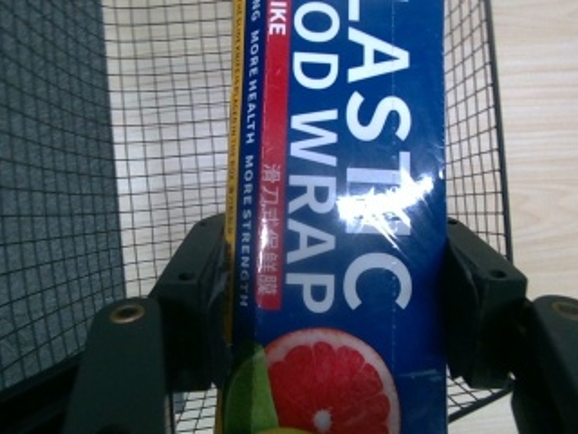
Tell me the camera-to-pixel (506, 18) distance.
34.6 centimetres
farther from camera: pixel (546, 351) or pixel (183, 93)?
pixel (183, 93)
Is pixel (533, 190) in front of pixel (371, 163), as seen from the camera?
no
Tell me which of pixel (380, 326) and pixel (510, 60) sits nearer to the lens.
pixel (380, 326)
